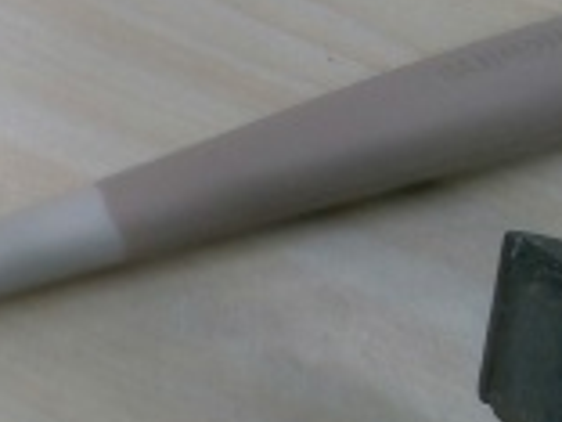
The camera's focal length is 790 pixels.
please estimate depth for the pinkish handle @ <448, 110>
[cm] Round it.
15 cm.
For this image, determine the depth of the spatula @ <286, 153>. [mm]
146 mm.
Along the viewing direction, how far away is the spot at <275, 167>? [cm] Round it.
15 cm.
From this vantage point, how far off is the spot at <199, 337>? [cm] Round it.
14 cm.
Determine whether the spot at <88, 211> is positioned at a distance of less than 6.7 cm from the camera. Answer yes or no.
No.
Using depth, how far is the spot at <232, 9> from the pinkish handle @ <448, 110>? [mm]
50 mm.
